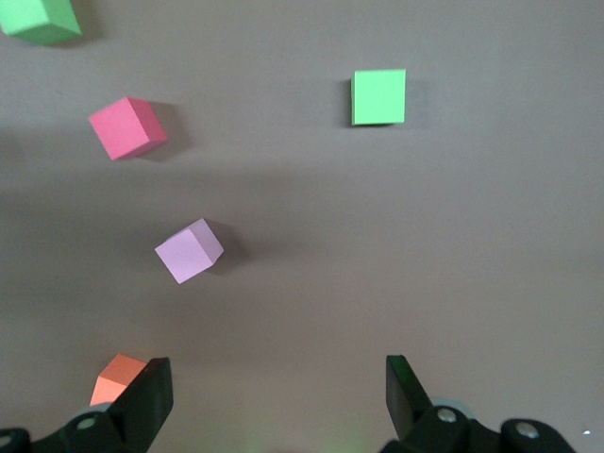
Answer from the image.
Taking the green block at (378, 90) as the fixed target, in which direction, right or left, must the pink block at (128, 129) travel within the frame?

Right

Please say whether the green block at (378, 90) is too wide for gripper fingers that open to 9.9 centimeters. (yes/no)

No

